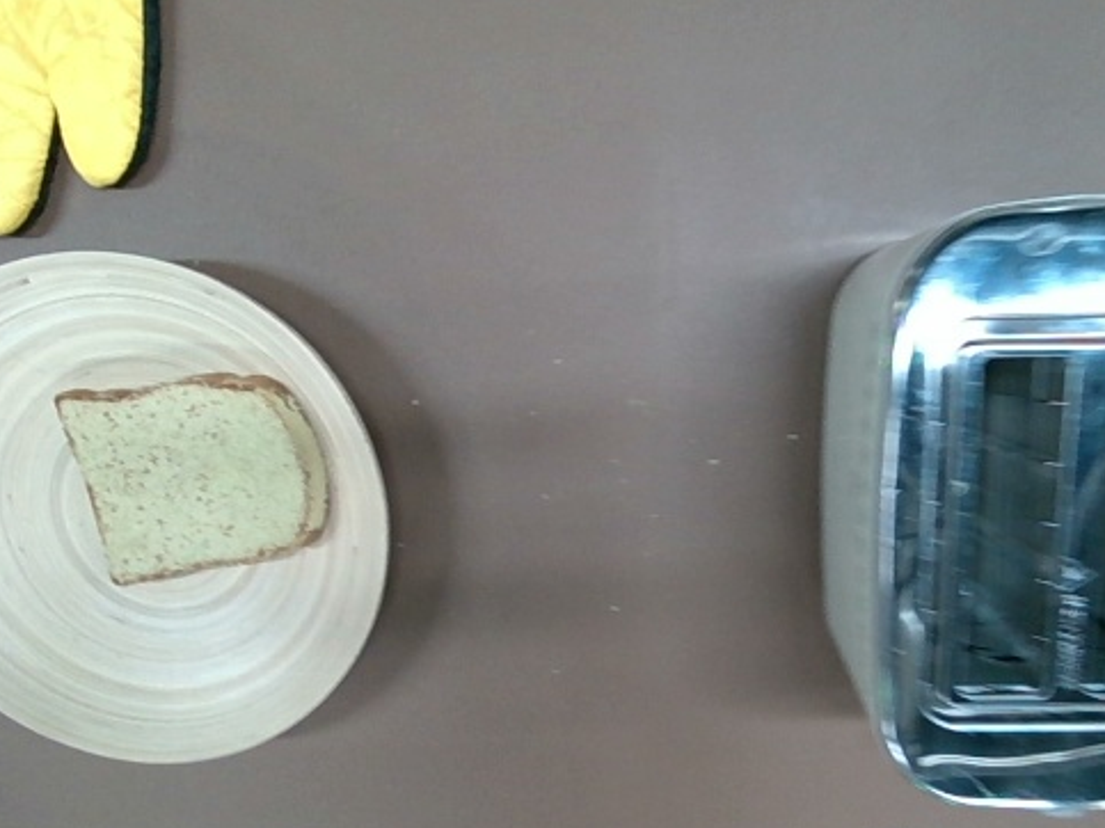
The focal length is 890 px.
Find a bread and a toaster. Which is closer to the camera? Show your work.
Bread: at (188, 476), depth ≈ 50.9 cm
Toaster: at (1071, 506), depth ≈ 34.5 cm
Comparison: 34.5 < 50.9
Closer to the camera: toaster
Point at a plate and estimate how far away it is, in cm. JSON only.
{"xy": [65, 643], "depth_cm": 55.3}
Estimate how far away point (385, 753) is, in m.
0.581
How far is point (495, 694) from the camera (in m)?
0.568
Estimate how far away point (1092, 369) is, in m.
0.332
